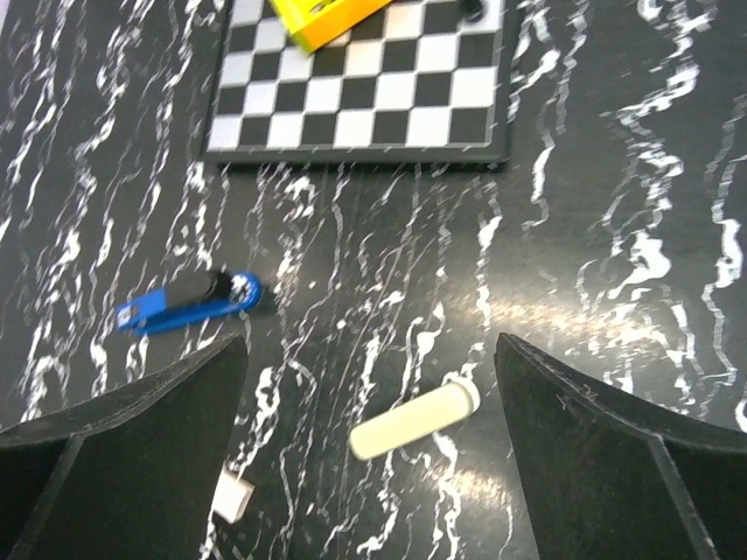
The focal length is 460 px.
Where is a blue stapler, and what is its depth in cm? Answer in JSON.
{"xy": [199, 296], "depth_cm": 40.6}
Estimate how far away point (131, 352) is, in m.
0.492
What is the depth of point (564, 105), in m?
0.393
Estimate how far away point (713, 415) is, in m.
0.326
